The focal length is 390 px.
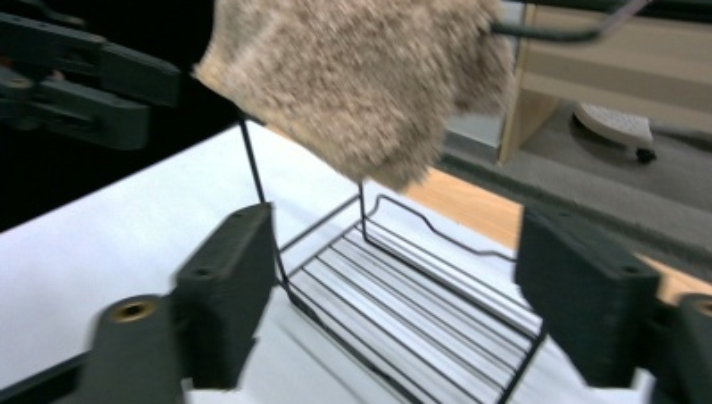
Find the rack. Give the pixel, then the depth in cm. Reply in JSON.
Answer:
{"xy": [414, 301], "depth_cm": 35.8}

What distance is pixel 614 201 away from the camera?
1.33m

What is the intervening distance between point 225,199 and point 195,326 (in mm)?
450

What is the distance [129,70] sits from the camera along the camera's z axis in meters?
0.22

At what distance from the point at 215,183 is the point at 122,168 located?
122.0 cm

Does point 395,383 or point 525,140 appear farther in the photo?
point 525,140

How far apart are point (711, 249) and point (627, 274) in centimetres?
148.4

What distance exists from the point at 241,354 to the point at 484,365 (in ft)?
0.92

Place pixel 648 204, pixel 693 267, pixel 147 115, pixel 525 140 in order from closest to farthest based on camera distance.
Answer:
1. pixel 147 115
2. pixel 693 267
3. pixel 648 204
4. pixel 525 140

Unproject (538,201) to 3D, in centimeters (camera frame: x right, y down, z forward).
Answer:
(64.9, -0.3, 136.6)

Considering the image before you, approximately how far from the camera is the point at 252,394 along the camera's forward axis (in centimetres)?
30.2

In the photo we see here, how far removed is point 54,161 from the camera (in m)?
1.33

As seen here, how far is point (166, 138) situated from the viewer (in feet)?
5.22

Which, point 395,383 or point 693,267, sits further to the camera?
point 693,267

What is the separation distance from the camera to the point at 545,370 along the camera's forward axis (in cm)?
29.9

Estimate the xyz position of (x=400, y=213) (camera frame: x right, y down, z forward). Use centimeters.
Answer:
(5.3, 1.4, 45.4)

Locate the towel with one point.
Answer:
(361, 79)

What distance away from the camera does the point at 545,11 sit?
116.3cm

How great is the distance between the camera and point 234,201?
1.618 feet
